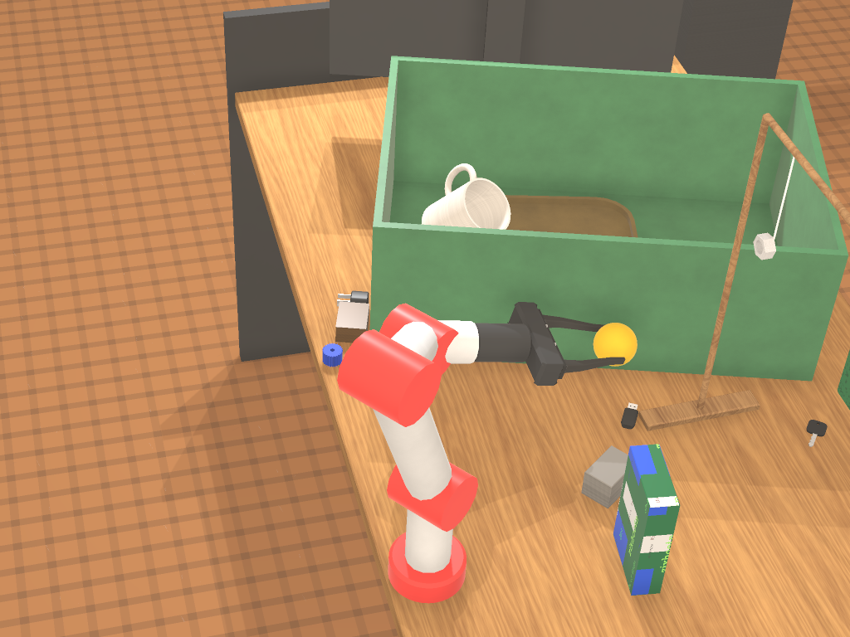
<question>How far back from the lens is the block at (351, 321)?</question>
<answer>2.12 m</answer>
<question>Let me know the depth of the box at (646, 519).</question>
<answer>1.74 m</answer>
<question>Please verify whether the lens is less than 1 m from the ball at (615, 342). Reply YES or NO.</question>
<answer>NO</answer>
